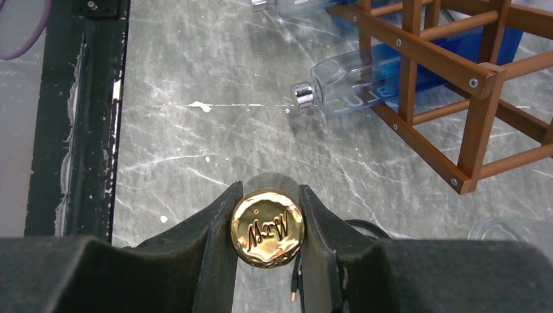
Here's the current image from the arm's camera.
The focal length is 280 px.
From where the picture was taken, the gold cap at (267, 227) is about 10.2 cm away.
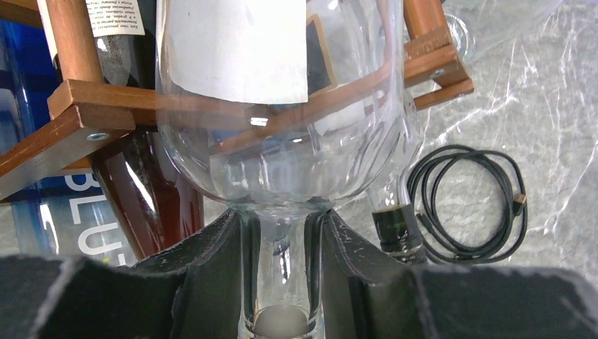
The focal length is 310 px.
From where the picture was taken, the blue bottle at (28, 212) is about 21.7 cm away.
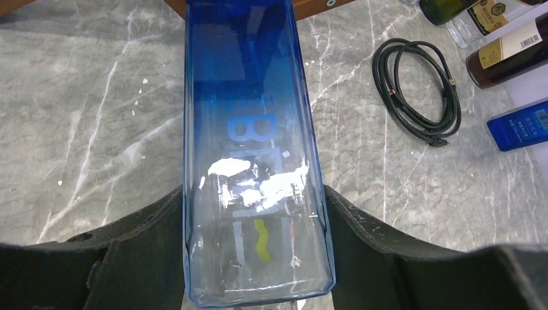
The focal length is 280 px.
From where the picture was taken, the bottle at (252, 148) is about 12.6 cm away.
